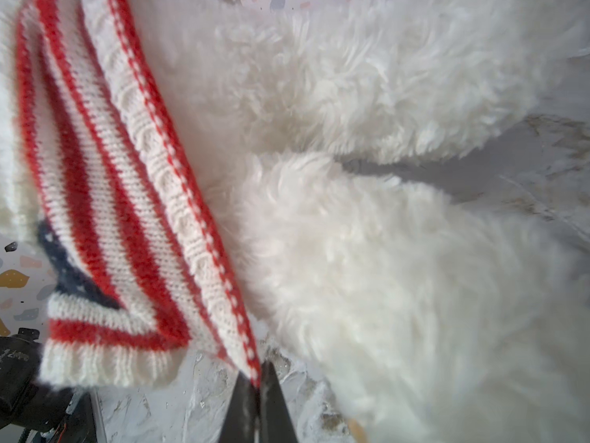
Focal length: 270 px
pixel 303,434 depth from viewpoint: 20.5 cm
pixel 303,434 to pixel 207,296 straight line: 18.1 cm
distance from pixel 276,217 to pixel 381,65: 8.5 cm
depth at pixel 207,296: 8.2 cm
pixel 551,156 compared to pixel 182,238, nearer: pixel 182,238
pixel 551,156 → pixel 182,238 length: 31.1 cm
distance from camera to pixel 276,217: 9.1 cm
